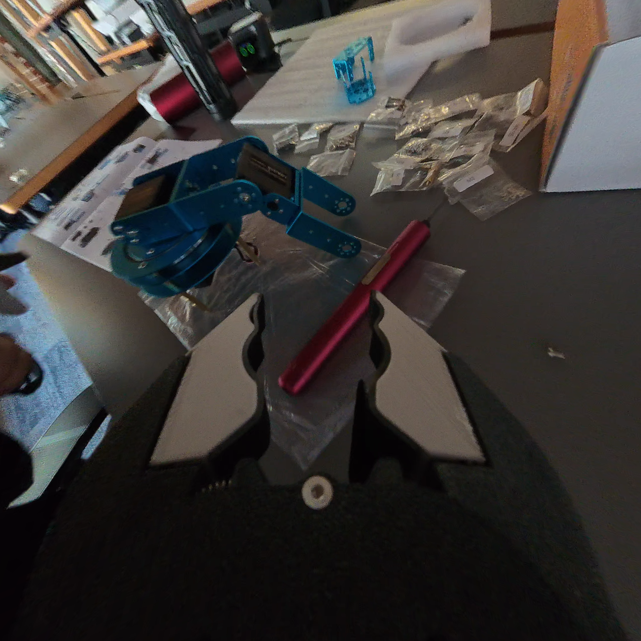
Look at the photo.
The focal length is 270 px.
How far is point 241,50 from point 519,520, in millimeters? Tell me briefly.
Just about 825mm.
Length of the straight line joining point 140,213 and point 118,141, in millimeters? Tell me briefly.
About 1153mm.
Need the farther of point 633,183 and point 118,141 from the camera. Tell me briefly.
Point 118,141 is the farther one.
